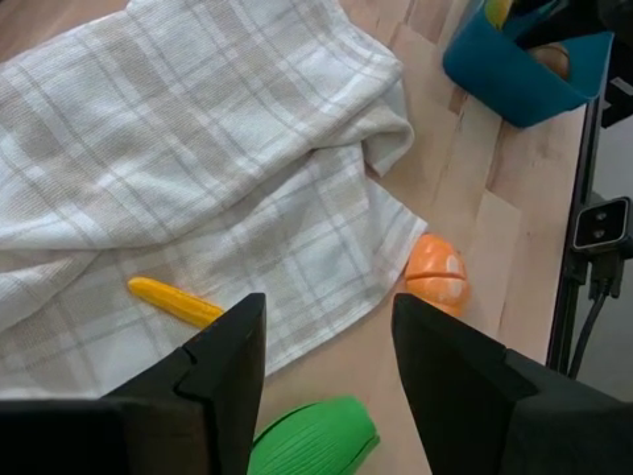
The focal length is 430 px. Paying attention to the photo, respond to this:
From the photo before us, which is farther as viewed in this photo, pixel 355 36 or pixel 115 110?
pixel 355 36

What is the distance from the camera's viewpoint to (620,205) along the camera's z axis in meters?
0.369

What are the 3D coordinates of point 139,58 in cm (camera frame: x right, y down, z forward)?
(-11.5, -11.6, 27.2)

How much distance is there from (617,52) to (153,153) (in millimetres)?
721

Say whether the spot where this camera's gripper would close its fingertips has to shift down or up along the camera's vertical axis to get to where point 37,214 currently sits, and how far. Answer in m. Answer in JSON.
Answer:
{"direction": "up", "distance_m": 0.033}

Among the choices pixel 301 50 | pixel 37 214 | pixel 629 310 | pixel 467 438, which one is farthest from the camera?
pixel 629 310

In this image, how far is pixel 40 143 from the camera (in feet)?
0.779

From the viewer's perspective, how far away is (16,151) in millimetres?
232

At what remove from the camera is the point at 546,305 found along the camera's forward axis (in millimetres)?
375

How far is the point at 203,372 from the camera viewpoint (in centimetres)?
6.4

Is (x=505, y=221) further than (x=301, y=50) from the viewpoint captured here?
Yes

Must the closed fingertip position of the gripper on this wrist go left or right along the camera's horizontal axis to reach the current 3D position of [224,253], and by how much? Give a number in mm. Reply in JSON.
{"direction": "left", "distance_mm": 65}

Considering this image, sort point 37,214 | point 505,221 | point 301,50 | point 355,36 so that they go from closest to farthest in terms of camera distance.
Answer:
1. point 37,214
2. point 301,50
3. point 355,36
4. point 505,221

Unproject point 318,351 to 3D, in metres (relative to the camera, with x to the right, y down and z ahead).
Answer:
(0.001, 0.078, 0.290)

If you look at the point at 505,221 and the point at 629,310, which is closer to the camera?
the point at 505,221

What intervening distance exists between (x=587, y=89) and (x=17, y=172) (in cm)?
44.3

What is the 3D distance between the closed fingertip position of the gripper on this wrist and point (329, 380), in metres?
0.194

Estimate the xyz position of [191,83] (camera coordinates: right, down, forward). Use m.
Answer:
(-0.085, -0.105, 0.288)

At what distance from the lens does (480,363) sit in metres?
0.070

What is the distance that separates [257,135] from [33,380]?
0.202 meters

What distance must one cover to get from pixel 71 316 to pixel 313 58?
0.249 meters

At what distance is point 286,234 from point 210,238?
0.178 ft

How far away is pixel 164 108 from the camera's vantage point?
0.903 ft

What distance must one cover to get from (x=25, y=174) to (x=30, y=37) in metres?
0.116

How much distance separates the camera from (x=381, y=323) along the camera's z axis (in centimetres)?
31.4

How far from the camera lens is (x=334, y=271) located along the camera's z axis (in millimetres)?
305

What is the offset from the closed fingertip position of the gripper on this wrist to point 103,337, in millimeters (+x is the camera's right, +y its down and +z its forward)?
(-128, 37, 130)
